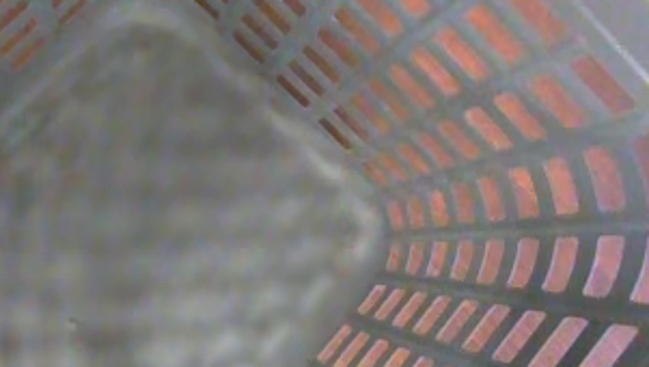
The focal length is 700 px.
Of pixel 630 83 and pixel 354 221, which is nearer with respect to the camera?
pixel 630 83

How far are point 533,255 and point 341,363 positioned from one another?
0.417 ft

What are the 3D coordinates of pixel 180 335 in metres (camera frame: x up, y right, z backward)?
(-0.088, -0.084, -0.397)

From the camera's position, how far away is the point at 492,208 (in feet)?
1.09

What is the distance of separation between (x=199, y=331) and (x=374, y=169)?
139 millimetres

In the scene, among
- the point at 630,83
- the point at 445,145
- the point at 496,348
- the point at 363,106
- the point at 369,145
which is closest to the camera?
the point at 630,83

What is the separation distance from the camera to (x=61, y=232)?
1.262 feet

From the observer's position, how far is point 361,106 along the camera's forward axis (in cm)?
36.9

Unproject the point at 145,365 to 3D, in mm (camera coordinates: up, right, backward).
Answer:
(-104, -103, -390)

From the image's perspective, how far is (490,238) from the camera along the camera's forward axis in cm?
33.3

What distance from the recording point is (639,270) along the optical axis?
24.9cm

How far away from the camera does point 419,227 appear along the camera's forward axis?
395mm

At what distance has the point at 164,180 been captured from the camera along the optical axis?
0.40 metres

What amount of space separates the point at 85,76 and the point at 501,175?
236 mm

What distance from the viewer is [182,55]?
0.41 m

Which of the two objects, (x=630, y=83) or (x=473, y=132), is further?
(x=473, y=132)

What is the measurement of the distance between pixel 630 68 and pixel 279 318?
0.827 ft

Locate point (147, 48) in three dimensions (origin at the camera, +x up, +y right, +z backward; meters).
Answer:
(0.078, -0.104, -0.408)

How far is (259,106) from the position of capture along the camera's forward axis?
42.1cm

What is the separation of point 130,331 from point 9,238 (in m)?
0.09

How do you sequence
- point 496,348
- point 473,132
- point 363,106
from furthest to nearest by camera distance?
point 363,106 → point 473,132 → point 496,348

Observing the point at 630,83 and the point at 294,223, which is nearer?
the point at 630,83

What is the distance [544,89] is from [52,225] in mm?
268
